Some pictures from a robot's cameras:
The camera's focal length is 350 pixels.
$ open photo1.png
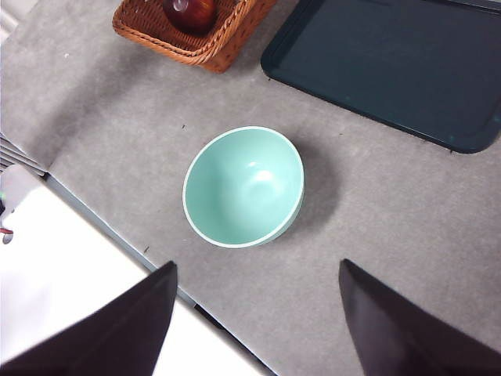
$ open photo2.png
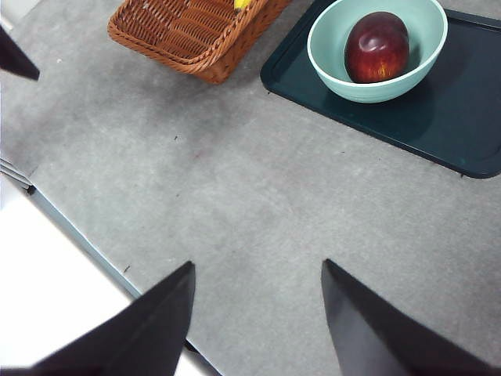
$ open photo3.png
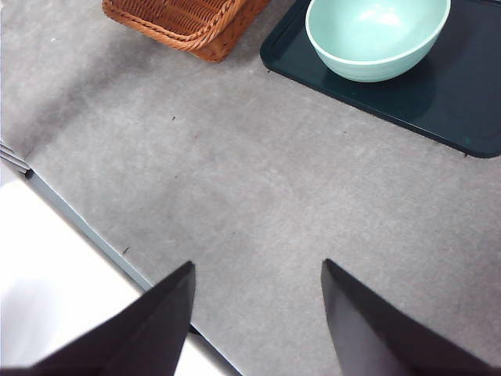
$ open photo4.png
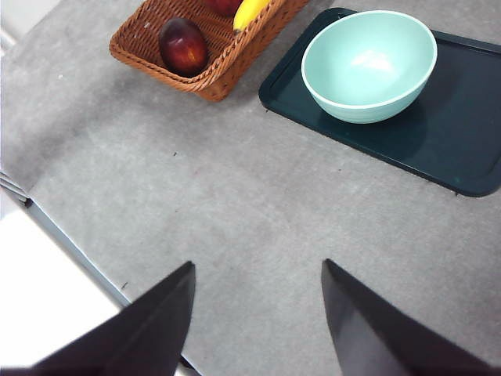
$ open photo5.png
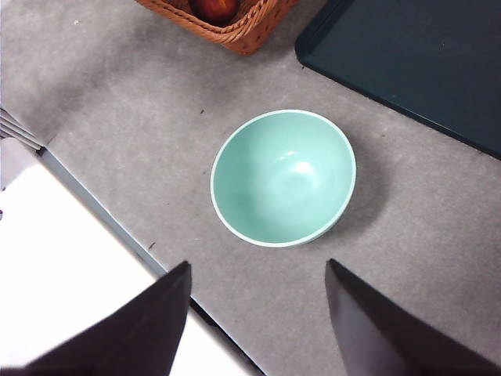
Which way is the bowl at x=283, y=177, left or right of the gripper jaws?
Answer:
right
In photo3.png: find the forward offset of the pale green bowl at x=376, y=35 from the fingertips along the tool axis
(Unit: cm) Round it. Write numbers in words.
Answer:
twenty-nine centimetres
